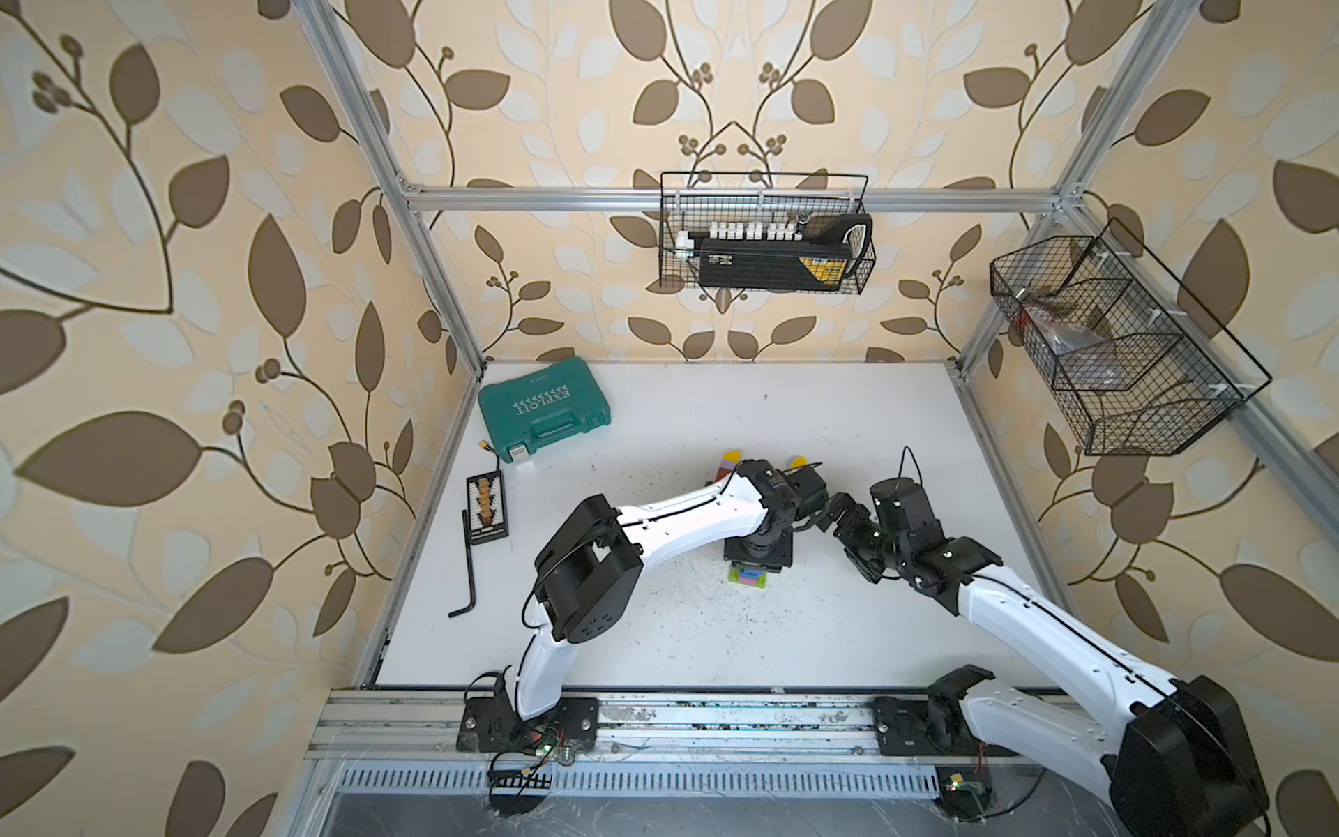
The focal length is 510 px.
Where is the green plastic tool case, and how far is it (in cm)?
(529, 414), 107.3 cm
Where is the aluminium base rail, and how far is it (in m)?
(742, 743), 0.744 m
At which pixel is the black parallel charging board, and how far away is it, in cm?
(490, 508), 97.1 cm
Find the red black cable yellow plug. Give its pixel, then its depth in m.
(498, 468), 1.034 m
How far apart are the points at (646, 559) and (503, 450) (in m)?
0.617
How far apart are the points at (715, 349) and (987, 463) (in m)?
0.636
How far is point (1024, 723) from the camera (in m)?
0.560
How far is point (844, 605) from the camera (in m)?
0.875
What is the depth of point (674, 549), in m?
0.540
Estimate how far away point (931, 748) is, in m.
0.731
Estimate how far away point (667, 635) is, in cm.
84.5
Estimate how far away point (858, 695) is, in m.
0.786
